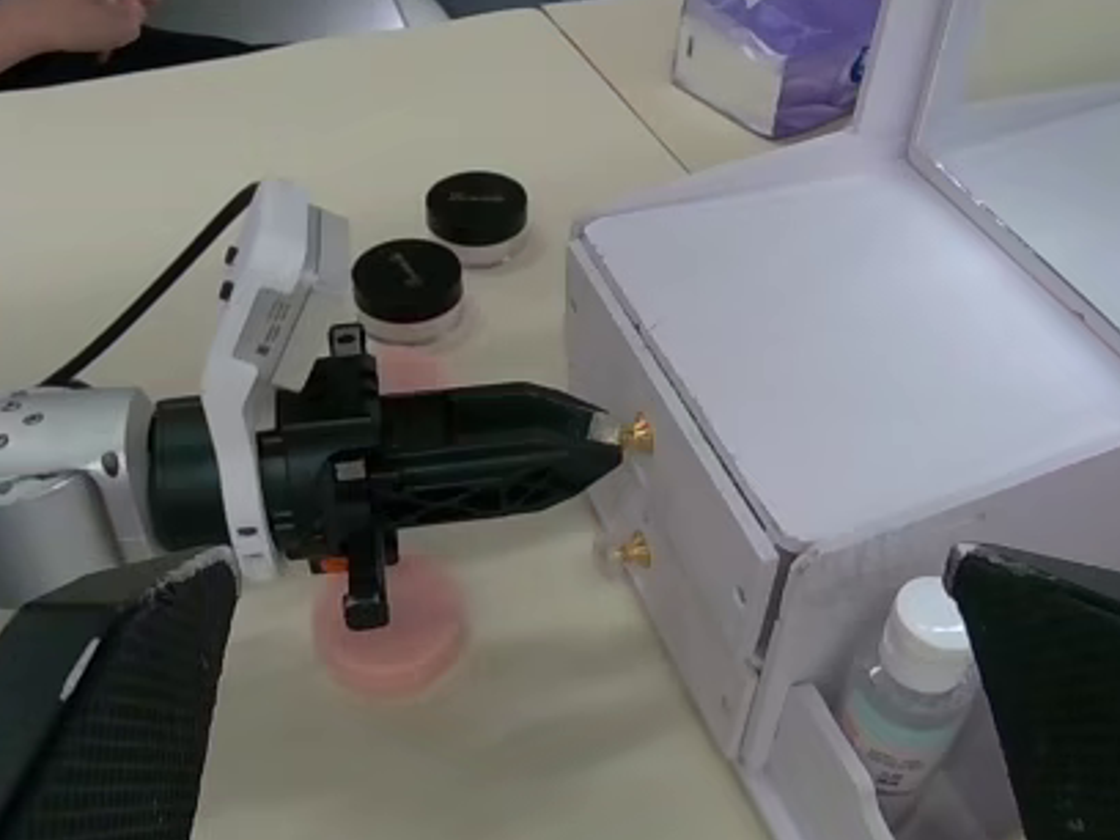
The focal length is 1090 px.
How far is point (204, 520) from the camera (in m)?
0.304
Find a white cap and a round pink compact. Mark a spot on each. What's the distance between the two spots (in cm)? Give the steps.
White cap: pixel (926, 651), depth ≈ 26.2 cm
Round pink compact: pixel (402, 660), depth ≈ 37.8 cm
Gap across the image ≈ 14.0 cm
Depth gap = 37.8 − 26.2 = 11.6 cm
Total distance = √(gap across the image² + depth gap²) = √(14.0² + 11.6²) = 18.2 cm
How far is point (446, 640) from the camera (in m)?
0.383
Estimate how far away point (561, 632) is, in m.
0.395
